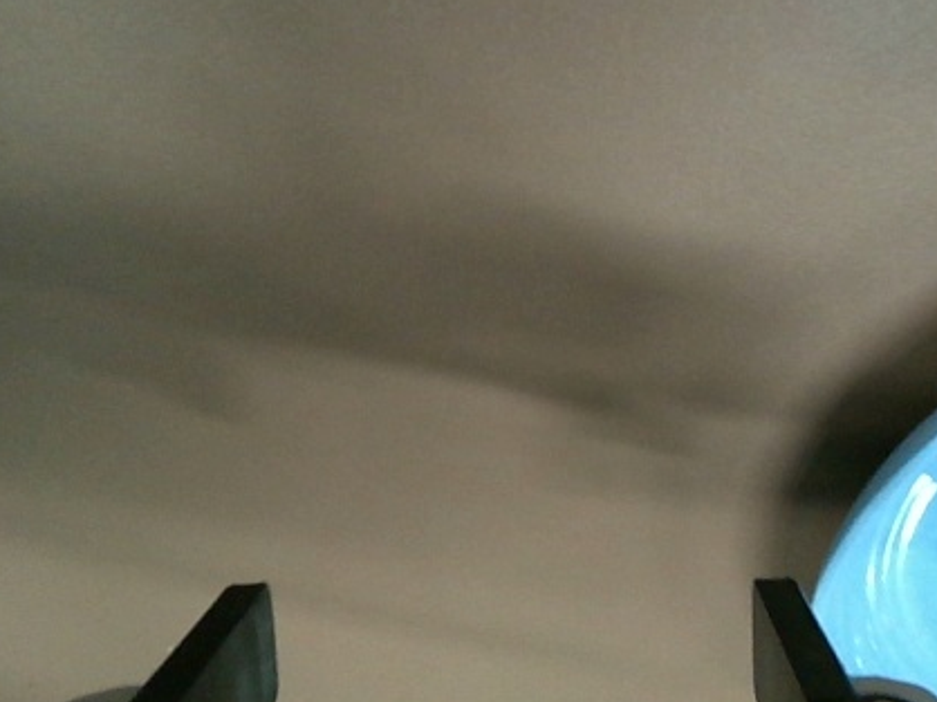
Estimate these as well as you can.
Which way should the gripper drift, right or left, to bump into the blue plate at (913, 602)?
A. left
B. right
B
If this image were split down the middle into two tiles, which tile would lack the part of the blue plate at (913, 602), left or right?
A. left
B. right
A
